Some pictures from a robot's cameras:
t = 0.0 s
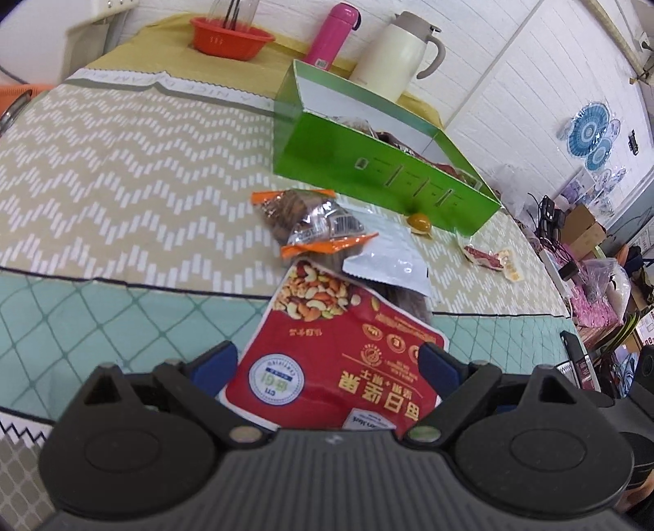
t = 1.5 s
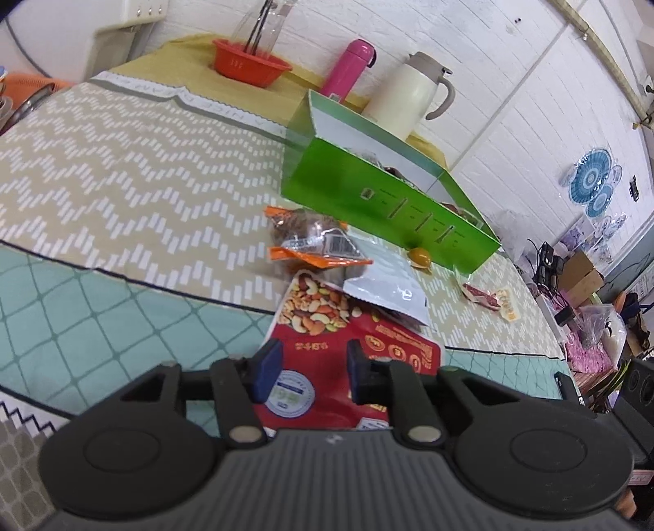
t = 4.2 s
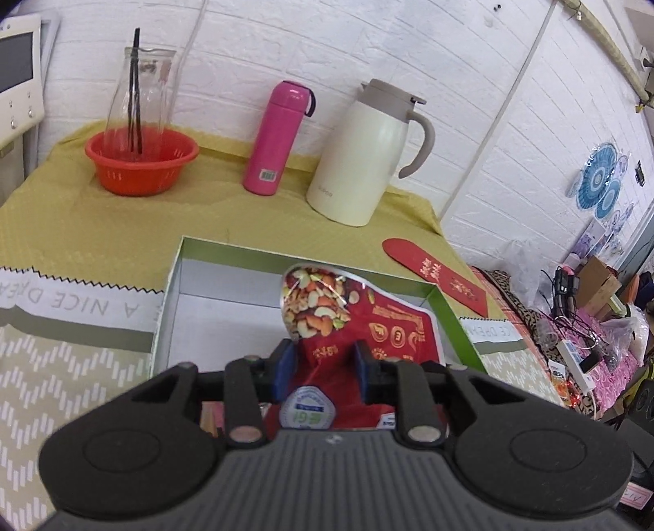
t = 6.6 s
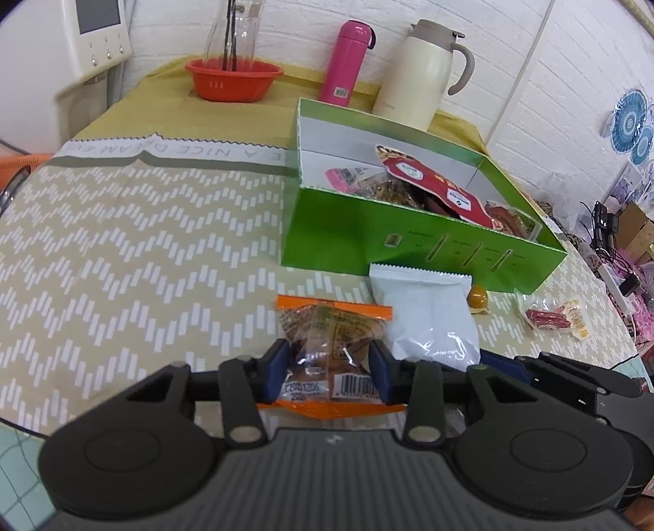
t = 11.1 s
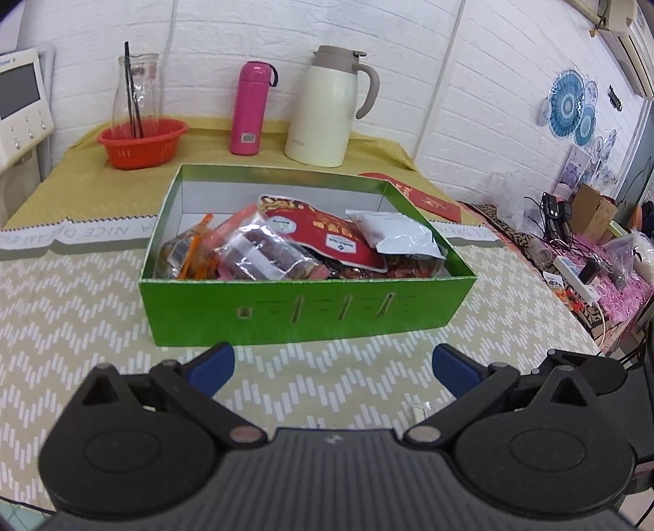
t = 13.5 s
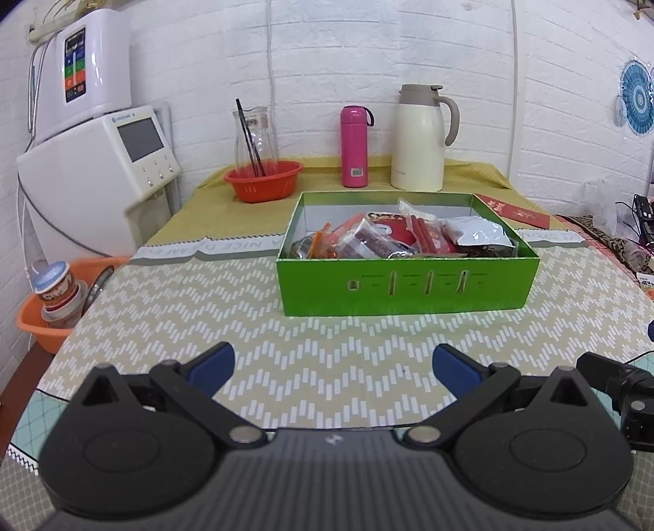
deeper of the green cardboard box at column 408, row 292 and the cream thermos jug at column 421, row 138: the cream thermos jug
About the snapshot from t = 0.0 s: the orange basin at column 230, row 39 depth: 40.7 cm
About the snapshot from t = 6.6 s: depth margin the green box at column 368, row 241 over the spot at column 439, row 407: 14.2 cm
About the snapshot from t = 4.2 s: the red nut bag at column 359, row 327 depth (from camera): 16.5 cm
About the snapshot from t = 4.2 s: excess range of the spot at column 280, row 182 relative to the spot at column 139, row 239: 26.3 cm
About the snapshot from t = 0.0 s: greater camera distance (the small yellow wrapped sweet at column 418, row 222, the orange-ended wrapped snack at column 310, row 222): the small yellow wrapped sweet
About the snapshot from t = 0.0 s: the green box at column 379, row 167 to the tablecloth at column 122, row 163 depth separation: 9.2 cm
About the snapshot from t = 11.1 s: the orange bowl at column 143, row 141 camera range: 38.8 cm
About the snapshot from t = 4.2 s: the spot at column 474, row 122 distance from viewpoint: 60.0 cm
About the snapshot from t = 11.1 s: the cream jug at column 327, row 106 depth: 54.0 cm
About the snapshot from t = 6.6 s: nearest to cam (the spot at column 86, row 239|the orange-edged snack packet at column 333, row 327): the orange-edged snack packet at column 333, row 327
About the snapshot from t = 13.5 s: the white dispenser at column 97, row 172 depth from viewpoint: 49.4 cm
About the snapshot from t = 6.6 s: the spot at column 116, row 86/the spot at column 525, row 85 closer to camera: the spot at column 116, row 86
